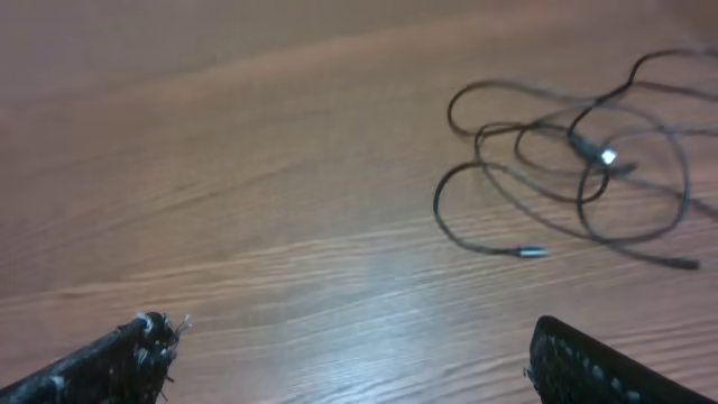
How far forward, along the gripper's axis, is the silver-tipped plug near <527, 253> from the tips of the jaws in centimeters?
27.1 cm

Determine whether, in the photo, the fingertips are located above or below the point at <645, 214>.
below

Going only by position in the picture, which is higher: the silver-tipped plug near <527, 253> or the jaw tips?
the silver-tipped plug near <527, 253>

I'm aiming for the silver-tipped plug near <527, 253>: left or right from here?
right

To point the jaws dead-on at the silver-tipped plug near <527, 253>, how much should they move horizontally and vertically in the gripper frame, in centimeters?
right 18.9 cm, then down 14.9 cm

